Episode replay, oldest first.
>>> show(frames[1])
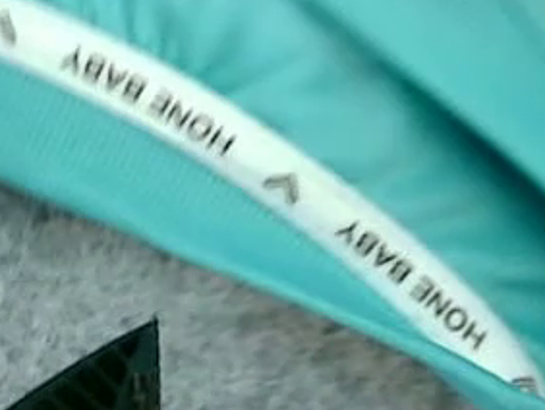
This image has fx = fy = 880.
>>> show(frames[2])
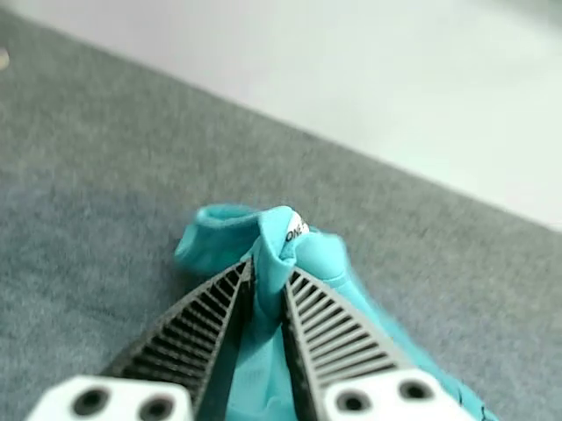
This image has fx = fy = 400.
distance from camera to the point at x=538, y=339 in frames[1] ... 137 millimetres
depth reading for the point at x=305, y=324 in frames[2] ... 98 millimetres
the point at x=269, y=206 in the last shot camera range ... 408 millimetres
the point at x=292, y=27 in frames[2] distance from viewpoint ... 402 millimetres
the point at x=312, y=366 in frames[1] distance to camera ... 154 millimetres
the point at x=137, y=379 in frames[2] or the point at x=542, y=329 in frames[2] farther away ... the point at x=542, y=329 in frames[2]
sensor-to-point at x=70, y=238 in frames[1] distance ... 143 millimetres
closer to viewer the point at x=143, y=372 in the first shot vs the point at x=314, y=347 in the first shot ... the point at x=143, y=372 in the first shot
